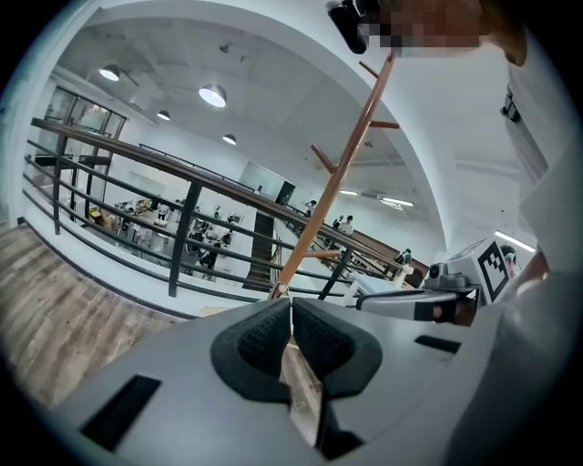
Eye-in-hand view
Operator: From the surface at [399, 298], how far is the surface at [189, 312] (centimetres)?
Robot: The distance is about 124.7 centimetres.
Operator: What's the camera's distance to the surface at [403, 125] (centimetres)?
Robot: It's roughly 93.6 centimetres from the lens.
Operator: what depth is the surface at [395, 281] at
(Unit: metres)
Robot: 1.398 metres, roughly.
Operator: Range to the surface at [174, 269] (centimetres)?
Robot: 75.2 centimetres.
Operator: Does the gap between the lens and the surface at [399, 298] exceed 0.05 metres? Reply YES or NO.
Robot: YES.
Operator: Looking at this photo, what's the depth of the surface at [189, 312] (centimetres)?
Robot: It's roughly 80.6 centimetres from the lens.
